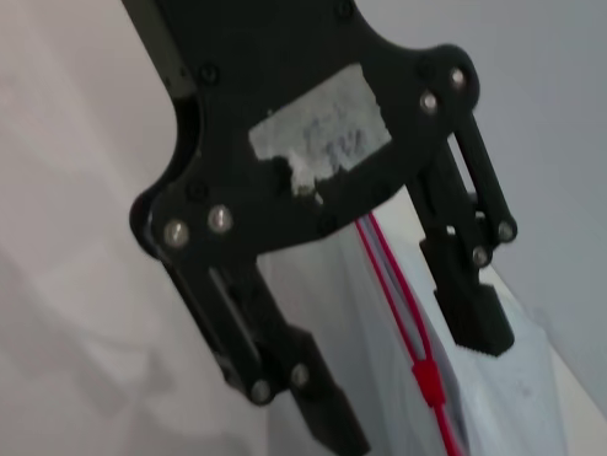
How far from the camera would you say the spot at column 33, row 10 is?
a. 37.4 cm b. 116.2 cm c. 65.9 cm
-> a. 37.4 cm
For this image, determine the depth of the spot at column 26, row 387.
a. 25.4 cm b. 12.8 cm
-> a. 25.4 cm
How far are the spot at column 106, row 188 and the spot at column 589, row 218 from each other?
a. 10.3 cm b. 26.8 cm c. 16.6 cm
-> b. 26.8 cm
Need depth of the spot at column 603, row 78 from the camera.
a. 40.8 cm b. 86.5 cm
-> a. 40.8 cm
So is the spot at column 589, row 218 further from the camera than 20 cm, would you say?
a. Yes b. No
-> a. Yes
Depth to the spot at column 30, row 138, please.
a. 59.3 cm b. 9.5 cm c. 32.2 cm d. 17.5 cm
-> c. 32.2 cm
